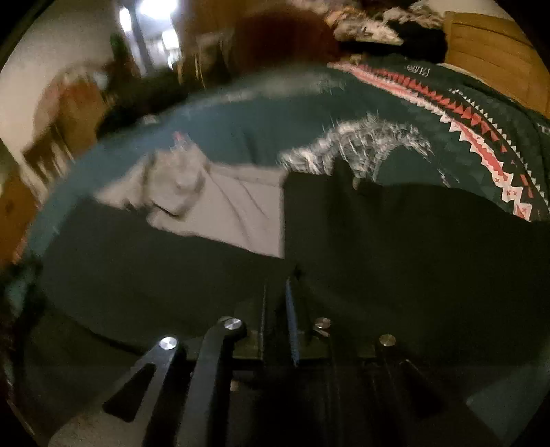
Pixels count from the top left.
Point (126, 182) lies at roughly 34 centimeters from the camera.
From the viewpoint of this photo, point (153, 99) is 66 centimeters away.
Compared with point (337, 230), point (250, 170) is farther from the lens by 10 centimeters.
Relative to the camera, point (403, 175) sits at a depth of 20 centimeters.
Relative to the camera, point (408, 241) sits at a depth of 15 centimeters.
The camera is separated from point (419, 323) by 11 centimeters.
